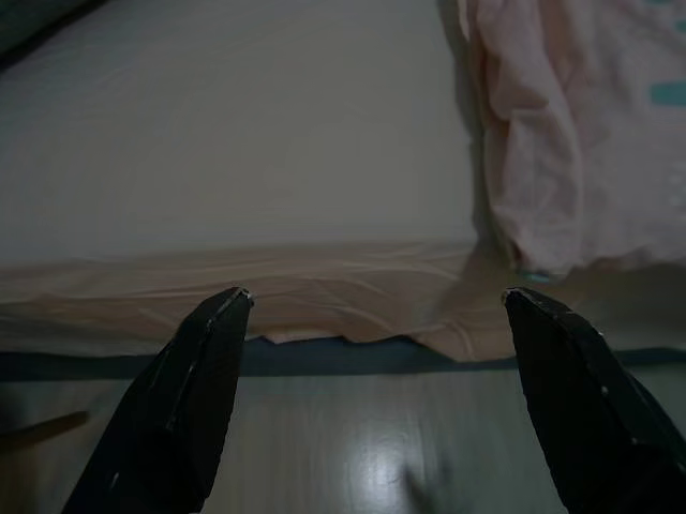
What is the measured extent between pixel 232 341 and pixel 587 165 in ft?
1.065

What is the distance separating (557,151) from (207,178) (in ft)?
0.976

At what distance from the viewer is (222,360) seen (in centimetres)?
8.8

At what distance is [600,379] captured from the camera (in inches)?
2.86

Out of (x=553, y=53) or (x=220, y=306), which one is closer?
(x=220, y=306)

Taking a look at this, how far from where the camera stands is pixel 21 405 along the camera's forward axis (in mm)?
797

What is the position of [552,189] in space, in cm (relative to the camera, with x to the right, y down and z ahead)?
(16.0, -5.1, 33.2)

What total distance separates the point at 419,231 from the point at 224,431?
30.8 centimetres

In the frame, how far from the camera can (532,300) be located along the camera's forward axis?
99mm

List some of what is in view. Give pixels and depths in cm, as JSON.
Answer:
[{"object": "pillow", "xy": [579, 138], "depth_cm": 33.6}]

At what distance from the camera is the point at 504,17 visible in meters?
0.405

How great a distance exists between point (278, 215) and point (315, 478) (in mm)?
507

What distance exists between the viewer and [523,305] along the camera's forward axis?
0.103 m

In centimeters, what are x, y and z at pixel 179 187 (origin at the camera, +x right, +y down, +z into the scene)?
(-14.9, -6.1, 38.9)

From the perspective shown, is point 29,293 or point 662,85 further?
point 29,293

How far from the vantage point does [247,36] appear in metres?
0.478

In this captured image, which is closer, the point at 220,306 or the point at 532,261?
the point at 220,306

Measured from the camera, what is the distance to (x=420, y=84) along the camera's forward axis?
1.483 feet
